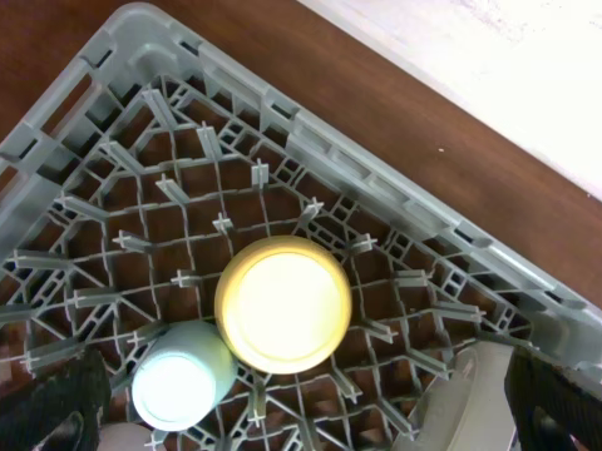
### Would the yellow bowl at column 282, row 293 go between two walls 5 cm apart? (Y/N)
N

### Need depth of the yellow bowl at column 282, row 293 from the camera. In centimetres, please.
about 31.3 cm

